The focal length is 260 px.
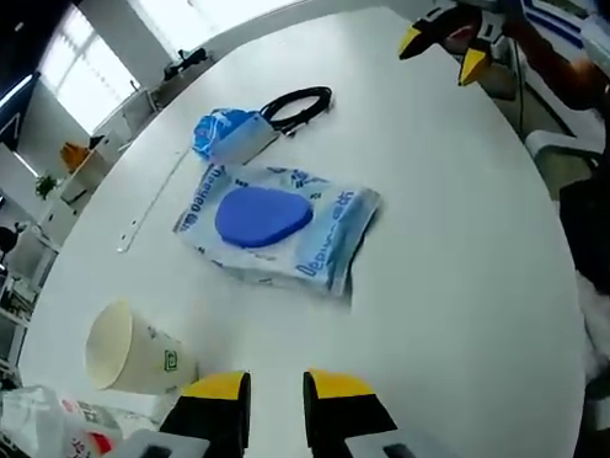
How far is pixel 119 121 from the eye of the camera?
8.867 feet

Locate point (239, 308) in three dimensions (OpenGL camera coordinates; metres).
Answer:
(-0.058, -0.070, -0.217)

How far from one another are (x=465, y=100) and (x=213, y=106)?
62.2 cm

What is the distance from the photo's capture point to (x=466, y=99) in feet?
0.939

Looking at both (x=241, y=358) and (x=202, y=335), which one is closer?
(x=241, y=358)

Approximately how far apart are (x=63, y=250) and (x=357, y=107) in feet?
3.115

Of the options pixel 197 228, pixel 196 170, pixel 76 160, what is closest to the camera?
pixel 197 228

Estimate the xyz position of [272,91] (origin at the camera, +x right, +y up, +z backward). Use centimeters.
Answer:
(-6.7, 31.0, -52.8)

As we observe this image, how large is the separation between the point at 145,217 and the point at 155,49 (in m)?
3.100

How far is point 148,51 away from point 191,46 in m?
0.613

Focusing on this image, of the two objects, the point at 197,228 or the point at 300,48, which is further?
the point at 300,48

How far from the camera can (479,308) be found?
14.6 cm

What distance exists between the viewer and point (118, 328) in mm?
141

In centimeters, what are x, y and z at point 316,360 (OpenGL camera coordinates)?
(1.0, -9.2, -16.8)

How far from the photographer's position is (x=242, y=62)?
3.211ft

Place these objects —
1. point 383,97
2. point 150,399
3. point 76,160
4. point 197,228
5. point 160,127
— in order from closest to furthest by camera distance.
1. point 150,399
2. point 197,228
3. point 383,97
4. point 160,127
5. point 76,160

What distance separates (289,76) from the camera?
1.830 feet

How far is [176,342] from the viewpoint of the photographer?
18.3cm

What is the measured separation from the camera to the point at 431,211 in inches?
8.16

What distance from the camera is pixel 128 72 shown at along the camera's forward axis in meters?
2.383

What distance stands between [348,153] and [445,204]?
0.130 metres

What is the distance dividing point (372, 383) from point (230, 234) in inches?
7.17

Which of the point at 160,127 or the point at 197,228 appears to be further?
the point at 160,127
